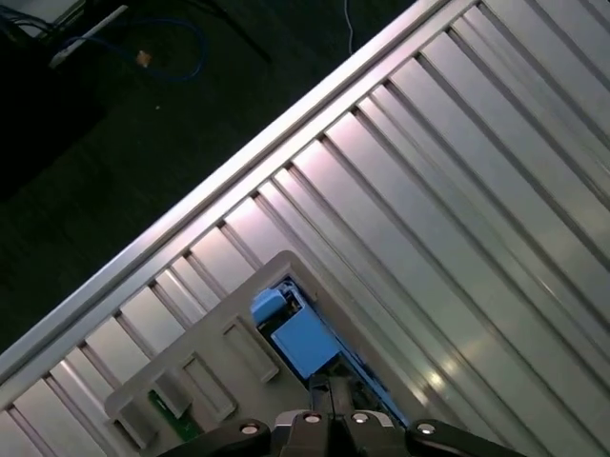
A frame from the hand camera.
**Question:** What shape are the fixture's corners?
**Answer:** Rounded

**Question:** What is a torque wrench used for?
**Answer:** It tightens a bolt or nut to a set torque.

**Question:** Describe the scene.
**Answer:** A metal table with long parallel grooves runs diagonally across the view, with a dark floor beyond its edge. A flat fixture with several recesses rests on the table and holds a blue part and a green piece. The black gripper is visible at the bottom edge.

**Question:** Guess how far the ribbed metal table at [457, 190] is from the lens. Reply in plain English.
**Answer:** It's 0.340 m away.

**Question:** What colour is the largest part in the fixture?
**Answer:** Blue and black

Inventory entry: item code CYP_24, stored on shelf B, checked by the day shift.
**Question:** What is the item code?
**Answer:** The item code is CYP_24.

